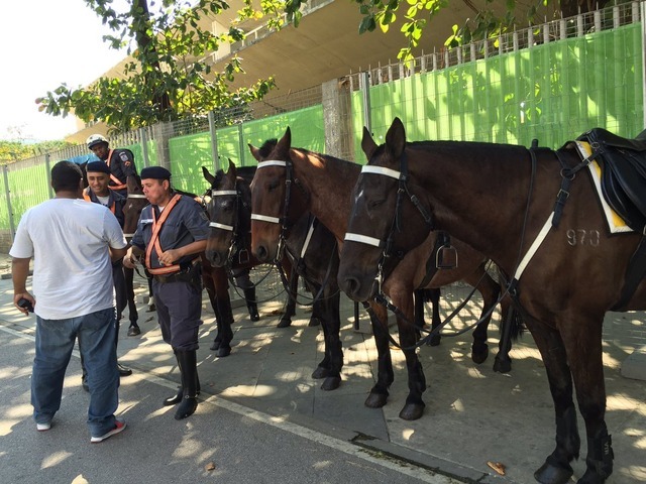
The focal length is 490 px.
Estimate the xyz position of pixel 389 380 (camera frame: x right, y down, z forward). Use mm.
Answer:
(583, 1223, 4359)

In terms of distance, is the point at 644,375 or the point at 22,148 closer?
the point at 644,375

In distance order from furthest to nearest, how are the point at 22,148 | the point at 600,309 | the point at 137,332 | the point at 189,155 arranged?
1. the point at 22,148
2. the point at 189,155
3. the point at 137,332
4. the point at 600,309

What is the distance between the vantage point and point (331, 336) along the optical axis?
191 inches

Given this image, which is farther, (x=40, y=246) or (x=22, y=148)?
(x=22, y=148)

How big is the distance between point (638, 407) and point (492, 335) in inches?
84.3

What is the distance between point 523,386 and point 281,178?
112 inches

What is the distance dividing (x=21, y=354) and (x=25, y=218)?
3.27 m

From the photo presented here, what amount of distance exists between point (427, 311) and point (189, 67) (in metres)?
8.84

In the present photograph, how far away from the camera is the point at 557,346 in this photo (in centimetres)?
303

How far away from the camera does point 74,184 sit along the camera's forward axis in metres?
3.99

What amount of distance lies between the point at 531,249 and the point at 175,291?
2919 millimetres

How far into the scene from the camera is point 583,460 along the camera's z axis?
10.5ft

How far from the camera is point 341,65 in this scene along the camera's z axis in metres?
19.6

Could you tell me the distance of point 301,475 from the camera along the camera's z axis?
3.27 meters

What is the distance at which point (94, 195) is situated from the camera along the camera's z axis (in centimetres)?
570

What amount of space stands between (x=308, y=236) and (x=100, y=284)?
182 cm

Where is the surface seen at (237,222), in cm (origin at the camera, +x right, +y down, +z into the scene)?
(-86, -20, 499)

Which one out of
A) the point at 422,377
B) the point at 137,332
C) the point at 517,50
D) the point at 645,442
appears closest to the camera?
the point at 645,442

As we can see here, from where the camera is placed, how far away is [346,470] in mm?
3281

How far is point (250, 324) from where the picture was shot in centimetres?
720

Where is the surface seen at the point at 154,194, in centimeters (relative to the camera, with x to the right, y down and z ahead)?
(-146, -42, 430)

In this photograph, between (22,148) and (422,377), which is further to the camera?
(22,148)
